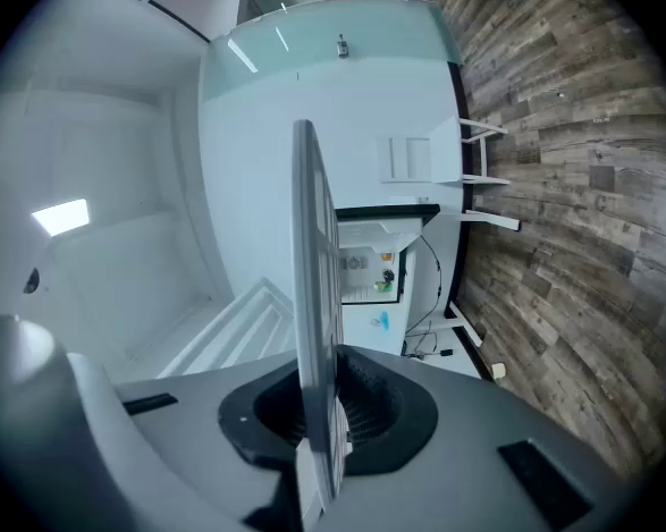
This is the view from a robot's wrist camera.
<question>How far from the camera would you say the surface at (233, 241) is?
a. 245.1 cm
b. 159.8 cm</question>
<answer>b</answer>
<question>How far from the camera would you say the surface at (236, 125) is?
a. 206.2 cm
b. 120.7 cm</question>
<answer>b</answer>
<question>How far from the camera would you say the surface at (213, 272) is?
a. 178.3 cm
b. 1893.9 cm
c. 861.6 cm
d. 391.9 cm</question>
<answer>a</answer>
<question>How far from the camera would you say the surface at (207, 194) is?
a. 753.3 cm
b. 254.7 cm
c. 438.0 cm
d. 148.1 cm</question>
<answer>d</answer>
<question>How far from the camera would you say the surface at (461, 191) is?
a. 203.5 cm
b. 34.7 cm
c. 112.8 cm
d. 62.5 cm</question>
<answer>c</answer>
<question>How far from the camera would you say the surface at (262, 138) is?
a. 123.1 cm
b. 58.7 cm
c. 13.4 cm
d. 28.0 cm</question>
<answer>a</answer>
